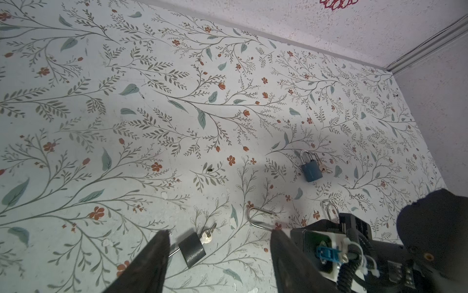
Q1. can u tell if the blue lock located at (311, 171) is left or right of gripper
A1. Right

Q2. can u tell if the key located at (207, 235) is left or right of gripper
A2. Left

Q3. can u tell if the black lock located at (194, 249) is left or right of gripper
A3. Left

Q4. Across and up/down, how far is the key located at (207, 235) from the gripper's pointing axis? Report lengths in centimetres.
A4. Left: 1.7 cm, down: 13.7 cm

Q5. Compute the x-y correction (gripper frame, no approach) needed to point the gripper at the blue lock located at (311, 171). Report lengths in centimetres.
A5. Right: 18.9 cm, down: 10.7 cm

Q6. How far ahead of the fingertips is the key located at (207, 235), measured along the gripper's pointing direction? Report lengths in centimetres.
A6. Around 10.2 cm

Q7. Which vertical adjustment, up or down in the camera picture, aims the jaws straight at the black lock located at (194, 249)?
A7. Down

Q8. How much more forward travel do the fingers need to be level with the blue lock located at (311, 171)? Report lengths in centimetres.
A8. Around 21.2 cm

